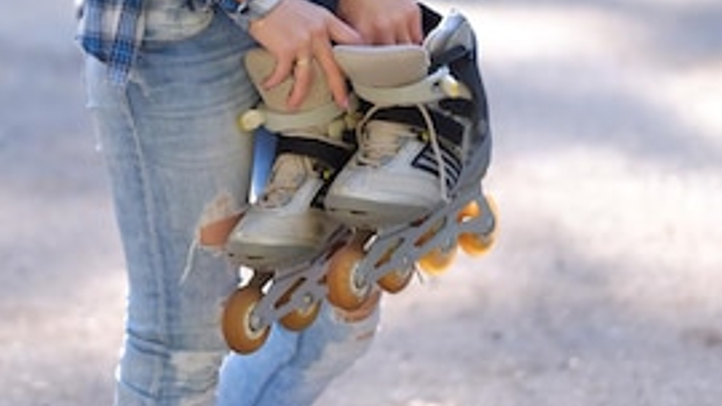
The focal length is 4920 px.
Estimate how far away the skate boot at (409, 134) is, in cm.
585.2
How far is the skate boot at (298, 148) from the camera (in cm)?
589.8
